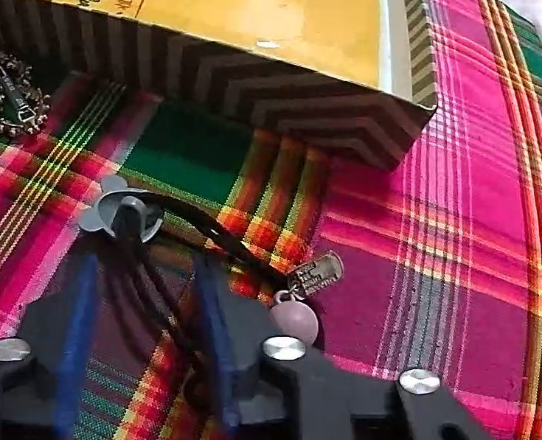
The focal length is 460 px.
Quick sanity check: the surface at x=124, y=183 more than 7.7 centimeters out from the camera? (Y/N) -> Y
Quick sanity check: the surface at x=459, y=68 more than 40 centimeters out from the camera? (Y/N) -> N
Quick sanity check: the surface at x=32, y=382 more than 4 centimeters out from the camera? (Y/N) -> Y
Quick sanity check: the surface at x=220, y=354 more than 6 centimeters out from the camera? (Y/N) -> Y
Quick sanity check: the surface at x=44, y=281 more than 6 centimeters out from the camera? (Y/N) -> Y
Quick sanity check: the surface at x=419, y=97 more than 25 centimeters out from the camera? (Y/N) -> N
